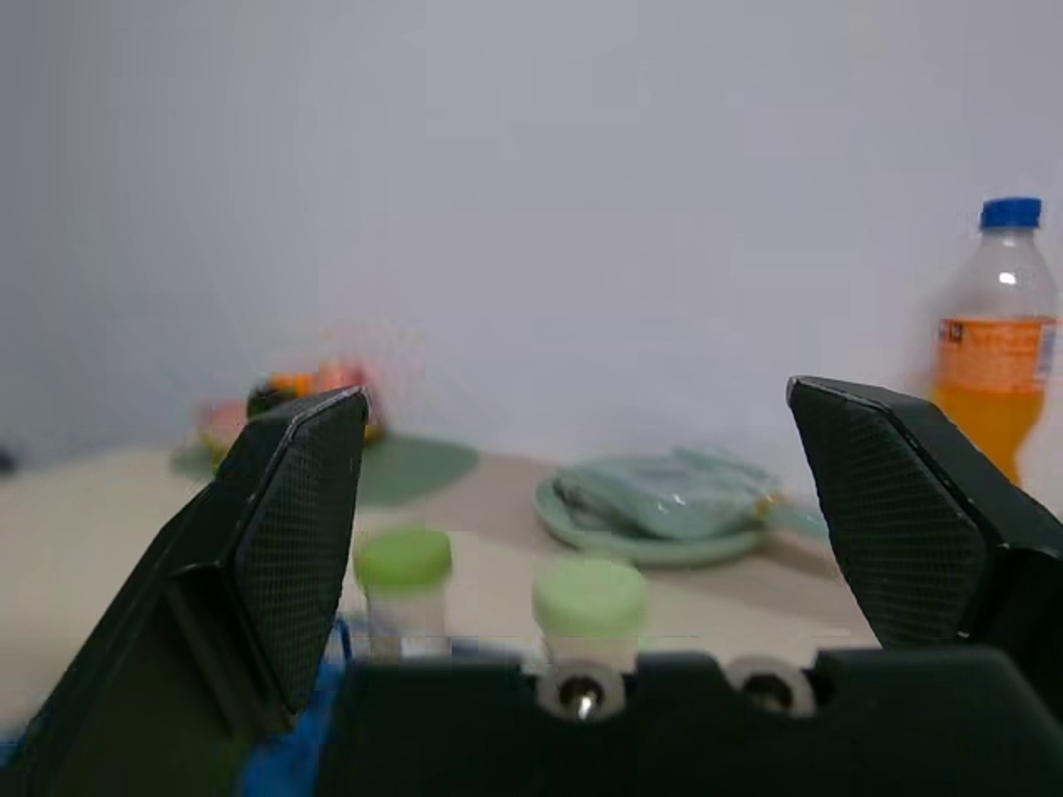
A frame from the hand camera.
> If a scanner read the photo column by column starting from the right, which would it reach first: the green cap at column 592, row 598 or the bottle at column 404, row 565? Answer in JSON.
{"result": "the green cap"}
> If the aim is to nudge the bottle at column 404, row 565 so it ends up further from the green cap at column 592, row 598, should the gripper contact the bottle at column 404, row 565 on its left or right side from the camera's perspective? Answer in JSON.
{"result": "right"}
